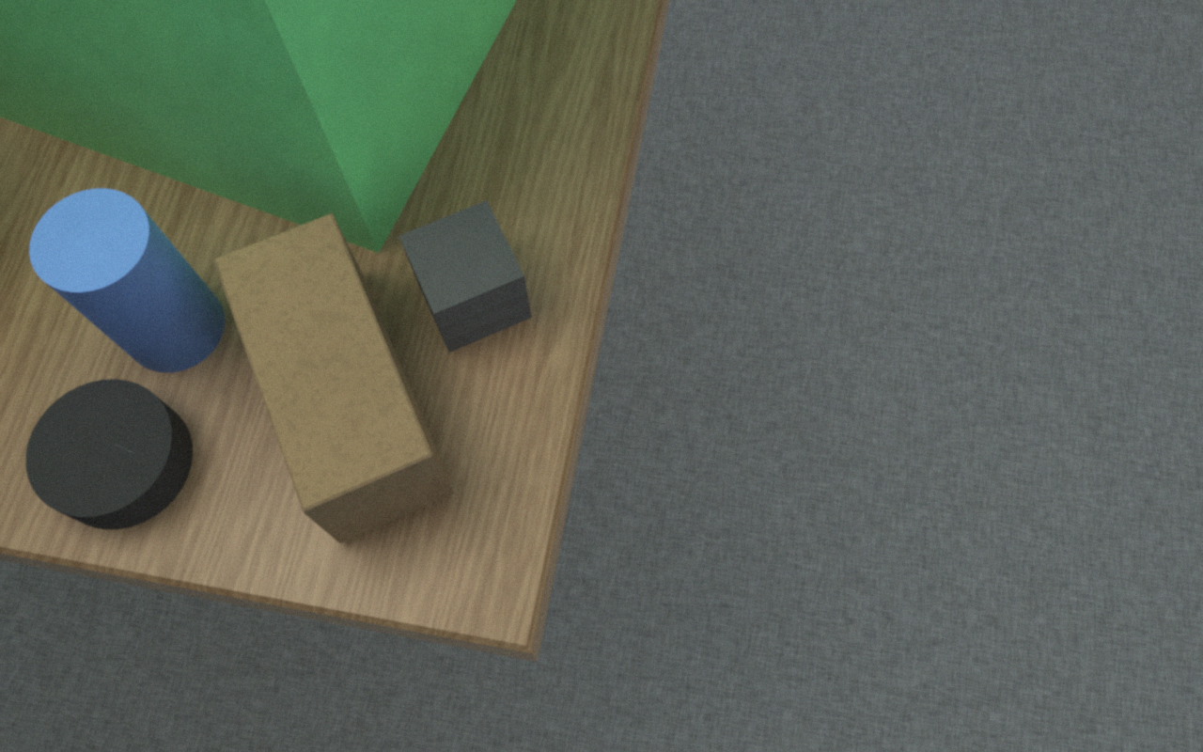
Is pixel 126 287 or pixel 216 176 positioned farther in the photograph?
pixel 216 176

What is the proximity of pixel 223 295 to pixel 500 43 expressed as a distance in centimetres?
15.4

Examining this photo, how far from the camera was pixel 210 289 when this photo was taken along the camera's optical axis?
36.5 cm

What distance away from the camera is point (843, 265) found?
1109mm

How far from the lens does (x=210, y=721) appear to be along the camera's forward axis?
93.8cm

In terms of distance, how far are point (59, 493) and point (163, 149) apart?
13.2 cm

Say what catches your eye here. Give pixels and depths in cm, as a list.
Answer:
- box (331,381): 31.4 cm
- cylinder (127,279): 30.8 cm

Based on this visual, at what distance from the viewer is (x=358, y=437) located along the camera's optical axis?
12.08 inches

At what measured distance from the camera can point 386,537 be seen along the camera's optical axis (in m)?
0.341

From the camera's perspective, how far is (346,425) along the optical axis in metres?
0.308

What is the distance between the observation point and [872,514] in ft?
3.295

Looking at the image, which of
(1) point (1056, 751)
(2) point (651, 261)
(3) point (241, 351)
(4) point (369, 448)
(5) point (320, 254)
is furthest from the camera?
(2) point (651, 261)

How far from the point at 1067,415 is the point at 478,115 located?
2.770 ft

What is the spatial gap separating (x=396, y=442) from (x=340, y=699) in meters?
0.723

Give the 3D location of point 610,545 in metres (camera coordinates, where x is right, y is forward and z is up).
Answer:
(0.009, 0.996, -0.169)

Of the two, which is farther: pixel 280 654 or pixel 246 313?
pixel 280 654

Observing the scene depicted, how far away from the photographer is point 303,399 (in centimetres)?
31.2

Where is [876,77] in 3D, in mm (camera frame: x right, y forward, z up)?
(332, 1204, 360)
